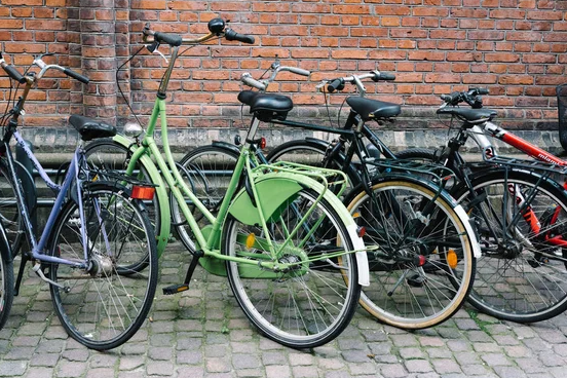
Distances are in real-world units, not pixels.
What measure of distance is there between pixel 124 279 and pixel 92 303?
0.42m

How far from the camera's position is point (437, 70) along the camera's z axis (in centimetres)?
588

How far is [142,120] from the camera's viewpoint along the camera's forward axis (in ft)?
19.0

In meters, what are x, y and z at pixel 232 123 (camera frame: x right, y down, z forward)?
(-0.41, -0.53, 5.81)

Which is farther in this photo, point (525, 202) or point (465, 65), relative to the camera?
point (465, 65)

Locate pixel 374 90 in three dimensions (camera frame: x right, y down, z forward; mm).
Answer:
(750, -810, 5900)

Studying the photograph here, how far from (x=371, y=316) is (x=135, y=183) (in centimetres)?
164

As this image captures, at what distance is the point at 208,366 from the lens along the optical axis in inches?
147

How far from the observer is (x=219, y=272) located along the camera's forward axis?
4.19 meters

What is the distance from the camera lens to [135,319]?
12.5ft

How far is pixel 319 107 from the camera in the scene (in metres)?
5.86

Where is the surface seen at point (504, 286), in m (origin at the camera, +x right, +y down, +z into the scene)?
(1.49, 0.65, 4.82)

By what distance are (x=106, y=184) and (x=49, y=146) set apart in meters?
2.01

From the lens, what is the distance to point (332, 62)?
576 centimetres

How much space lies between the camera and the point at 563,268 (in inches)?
179

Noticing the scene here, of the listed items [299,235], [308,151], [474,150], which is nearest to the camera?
[299,235]

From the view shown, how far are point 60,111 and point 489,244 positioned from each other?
3447mm

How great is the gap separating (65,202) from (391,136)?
114 inches

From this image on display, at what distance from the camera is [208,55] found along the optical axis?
568 centimetres

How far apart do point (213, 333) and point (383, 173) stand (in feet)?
4.42

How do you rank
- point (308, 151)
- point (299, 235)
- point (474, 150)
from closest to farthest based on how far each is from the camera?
point (299, 235) → point (308, 151) → point (474, 150)

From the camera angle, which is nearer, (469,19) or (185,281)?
(185,281)

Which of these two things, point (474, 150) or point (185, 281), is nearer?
point (185, 281)
